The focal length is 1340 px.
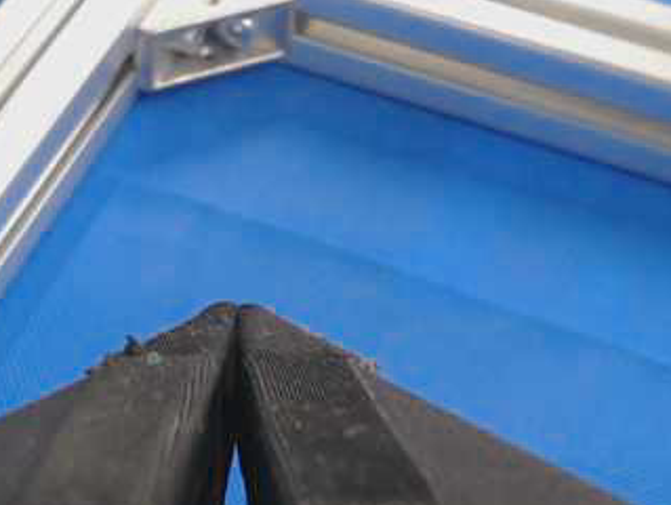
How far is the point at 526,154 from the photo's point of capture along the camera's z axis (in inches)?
12.62

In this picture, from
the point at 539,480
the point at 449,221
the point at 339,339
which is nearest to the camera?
the point at 539,480

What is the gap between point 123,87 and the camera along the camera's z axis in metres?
0.313

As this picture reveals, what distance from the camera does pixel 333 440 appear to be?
3.71 inches

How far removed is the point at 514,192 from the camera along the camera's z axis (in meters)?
0.311

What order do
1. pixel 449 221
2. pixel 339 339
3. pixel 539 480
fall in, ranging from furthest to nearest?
pixel 449 221 > pixel 339 339 > pixel 539 480

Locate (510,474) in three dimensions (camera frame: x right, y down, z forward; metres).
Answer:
(0.011, 0.014, 0.086)

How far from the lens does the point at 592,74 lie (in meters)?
0.306

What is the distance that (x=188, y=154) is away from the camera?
308 mm

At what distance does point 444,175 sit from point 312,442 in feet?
0.730

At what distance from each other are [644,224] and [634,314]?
0.028 meters

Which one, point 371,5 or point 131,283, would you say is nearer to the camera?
point 131,283

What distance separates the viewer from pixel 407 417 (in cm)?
10.0

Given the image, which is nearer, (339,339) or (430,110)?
(339,339)

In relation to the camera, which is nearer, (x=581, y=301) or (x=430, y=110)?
(x=581, y=301)

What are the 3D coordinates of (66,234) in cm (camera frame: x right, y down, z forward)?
(-5.8, -0.4, 28.7)

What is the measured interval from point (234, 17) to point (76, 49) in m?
0.040

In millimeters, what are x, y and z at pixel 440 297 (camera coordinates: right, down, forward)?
(22, 10, 286)

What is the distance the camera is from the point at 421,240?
297mm

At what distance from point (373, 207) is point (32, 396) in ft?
0.295

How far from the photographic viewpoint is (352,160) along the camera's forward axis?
0.313 metres

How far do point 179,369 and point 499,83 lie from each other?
0.699 ft
